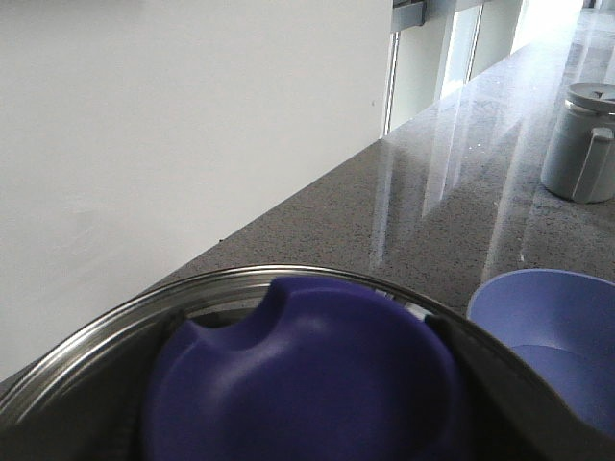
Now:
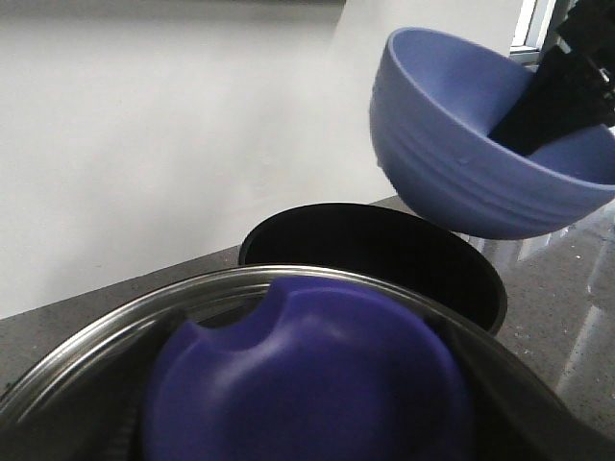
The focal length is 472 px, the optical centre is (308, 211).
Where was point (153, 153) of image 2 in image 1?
out of view
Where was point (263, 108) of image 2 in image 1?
[45, 126]
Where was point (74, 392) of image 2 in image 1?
on the gripper
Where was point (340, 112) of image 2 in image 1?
[187, 108]
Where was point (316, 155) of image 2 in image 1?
[164, 176]
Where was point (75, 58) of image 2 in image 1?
out of view
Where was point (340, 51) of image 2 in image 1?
[163, 14]
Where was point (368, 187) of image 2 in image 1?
[252, 197]
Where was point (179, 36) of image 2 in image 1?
out of view
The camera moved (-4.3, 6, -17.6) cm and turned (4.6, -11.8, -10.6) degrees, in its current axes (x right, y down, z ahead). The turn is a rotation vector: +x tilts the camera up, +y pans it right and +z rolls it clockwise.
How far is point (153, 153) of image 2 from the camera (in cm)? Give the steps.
In image 1: out of view, so can't triangulate
Depth by eye ≈ 45.0 cm
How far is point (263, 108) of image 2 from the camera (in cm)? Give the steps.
In image 1: (45, 126)
Lens distortion: small
Corrected for the turn = (45, 126) rotated by (-4.6, 11.8, 10.6) degrees = (177, 136)
Parallax in x = 177 - 263 = -86 px
Pixels from centre = 177 - 308 = -131 px
Depth = (focal length · move right - pixels from centre · move ahead) / parallax = (472 · (-4.3) - (-131) · (-17.6)) / (-86) = (-2029.6 - 2305.6) / (-86) = -4335.2 / (-86) = 50.4 cm
